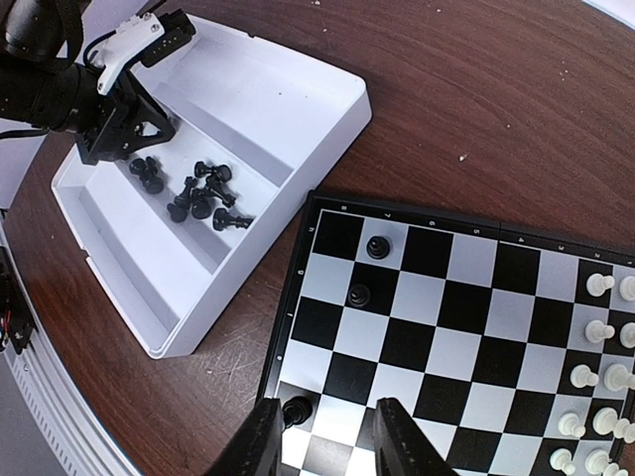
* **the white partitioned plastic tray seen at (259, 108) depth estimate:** 30.0 centimetres
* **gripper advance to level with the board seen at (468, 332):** 9.4 centimetres
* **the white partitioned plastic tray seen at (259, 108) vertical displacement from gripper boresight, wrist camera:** up 7.6 centimetres
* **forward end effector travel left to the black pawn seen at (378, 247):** 12.9 centimetres
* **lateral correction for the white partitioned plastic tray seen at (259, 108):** left 6.2 centimetres
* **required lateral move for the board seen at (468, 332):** right
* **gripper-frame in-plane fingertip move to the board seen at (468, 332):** right 9.3 centimetres / down 5.0 centimetres
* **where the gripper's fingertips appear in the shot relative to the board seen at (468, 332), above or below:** below
